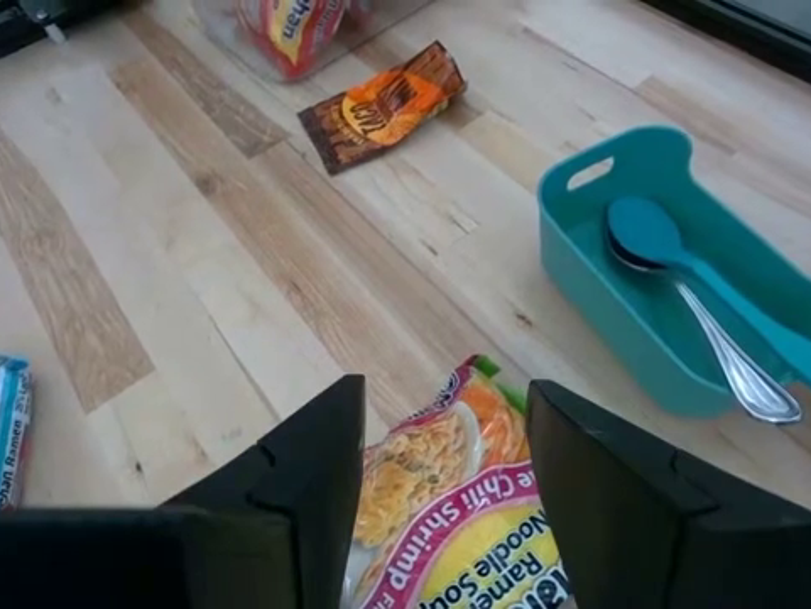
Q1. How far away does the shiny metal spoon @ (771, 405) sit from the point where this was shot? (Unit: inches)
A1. 8.7 inches, roughly.

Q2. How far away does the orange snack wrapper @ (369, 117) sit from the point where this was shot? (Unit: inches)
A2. 16.7 inches, roughly.

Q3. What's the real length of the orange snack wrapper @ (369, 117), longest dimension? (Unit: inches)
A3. Roughly 4.7 inches.

